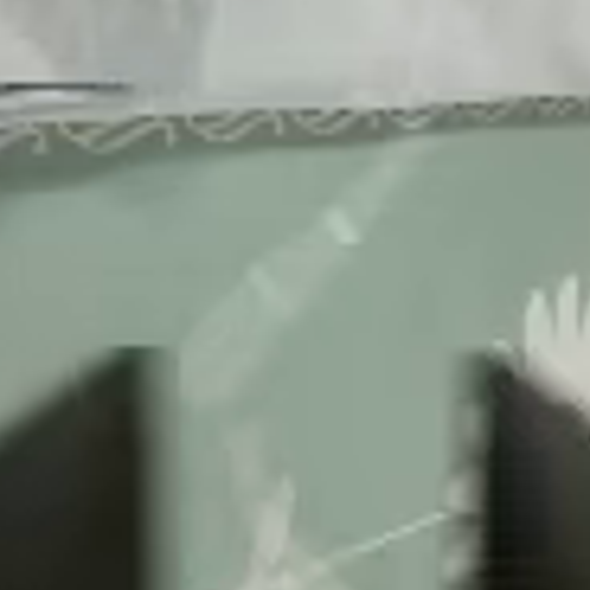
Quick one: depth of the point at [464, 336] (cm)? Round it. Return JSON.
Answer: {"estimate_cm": 43}
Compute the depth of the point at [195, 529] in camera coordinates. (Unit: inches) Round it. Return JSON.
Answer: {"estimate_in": 14}
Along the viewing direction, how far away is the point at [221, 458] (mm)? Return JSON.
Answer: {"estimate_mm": 361}
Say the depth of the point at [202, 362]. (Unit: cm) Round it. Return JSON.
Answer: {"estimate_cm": 35}
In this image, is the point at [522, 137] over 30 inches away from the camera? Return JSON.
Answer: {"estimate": false}
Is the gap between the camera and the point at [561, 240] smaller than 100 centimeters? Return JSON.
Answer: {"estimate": true}
